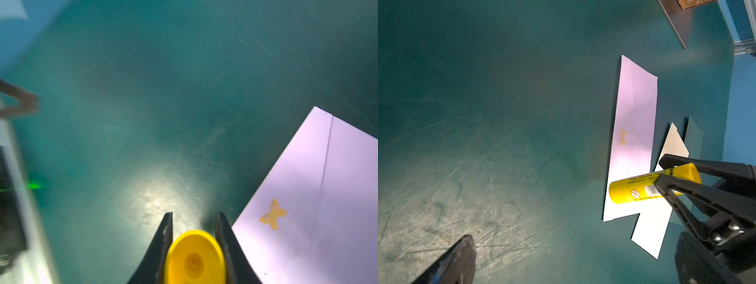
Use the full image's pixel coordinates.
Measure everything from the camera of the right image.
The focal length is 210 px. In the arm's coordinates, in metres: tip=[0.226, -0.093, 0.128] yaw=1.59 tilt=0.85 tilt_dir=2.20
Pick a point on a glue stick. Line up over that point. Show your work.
Glue stick: at (636, 189)
Where the gripper would land: (481, 173)
Offset right in the image ≈ 0.139 m
Offset up in the image ≈ -0.031 m
Image right, in the arm's axes = (cos(yaw), sin(yaw)) = (cos(1.59), sin(1.59)) = (-0.019, 1.000)
Image up, in the arm's axes = (-sin(yaw), cos(yaw)) = (-1.000, -0.019)
Move = offset right · image right + offset up · image up = 0.139 · (-0.019, 1.000) + (-0.031) · (-1.000, -0.019) = (0.028, 0.140) m
Target = tip + move = (0.226, -0.093) + (0.028, 0.140) = (0.254, 0.047) m
Length of the move = √(0.028² + 0.140²) = 0.143 m
Lined up before moving (within 0.02 m)? 0.143 ≥ 0.02, so no
